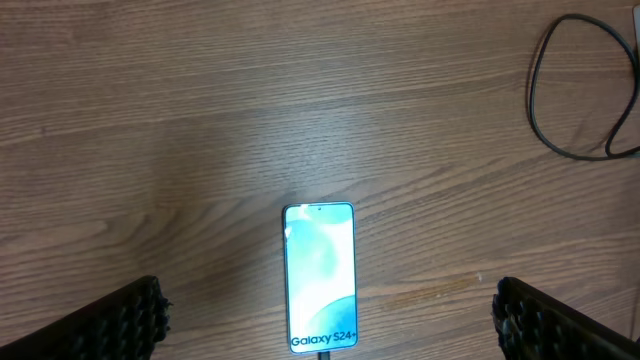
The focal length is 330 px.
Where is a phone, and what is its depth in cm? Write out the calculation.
Location: (318, 225)
Edge pixels: (286, 279), (355, 276)
Apparent size = √((355 - 286)² + (279 - 276)²) = 69 px
Physical size ≈ 7.4 cm
Depth = focal length · physical size / apparent size = 330 · 7.4 / 69 = 35.4 cm
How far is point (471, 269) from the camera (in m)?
0.388
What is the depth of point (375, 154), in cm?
36.4
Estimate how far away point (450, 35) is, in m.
0.382
